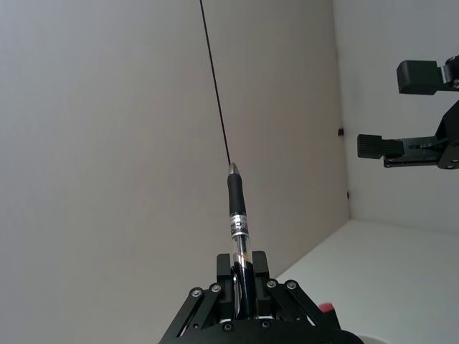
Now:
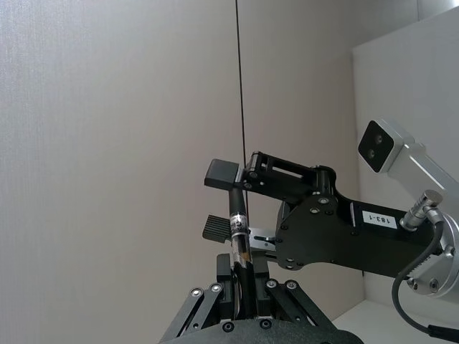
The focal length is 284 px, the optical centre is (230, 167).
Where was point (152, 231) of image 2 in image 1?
[133, 185]
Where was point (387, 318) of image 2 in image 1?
[372, 232]
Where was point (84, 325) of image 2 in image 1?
[82, 283]
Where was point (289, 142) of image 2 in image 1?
[267, 72]
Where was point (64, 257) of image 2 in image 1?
[45, 224]
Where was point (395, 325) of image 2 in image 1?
[379, 237]
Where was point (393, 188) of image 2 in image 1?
[377, 108]
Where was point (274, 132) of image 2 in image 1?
[250, 62]
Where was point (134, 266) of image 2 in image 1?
[121, 222]
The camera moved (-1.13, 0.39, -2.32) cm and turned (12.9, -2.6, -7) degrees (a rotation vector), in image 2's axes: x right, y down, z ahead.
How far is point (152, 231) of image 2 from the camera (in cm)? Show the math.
In image 1: (133, 185)
Lens distortion: small
Corrected for the turn = (133, 185) rotated by (-12.9, 2.6, 7) degrees = (139, 239)
Parallax in x = 139 - 152 = -13 px
Pixels from centre = 139 - 230 = -91 px
Depth = (focal length * move right - pixels from centre * move ahead) / parallax = (284 * (-1.13) - (-91) * (-2.32)) / (-13) = (-320.92 - 211.12) / (-13) = -532.04 / (-13) = 40.9 cm
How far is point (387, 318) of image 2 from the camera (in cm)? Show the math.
In image 1: (372, 232)
Lens distortion: small
Corrected for the turn = (372, 232) rotated by (-12.9, 2.6, 7) degrees = (388, 327)
Parallax in y = 327 - 318 = 9 px, too small to triangulate
Depth: about 64.6 cm
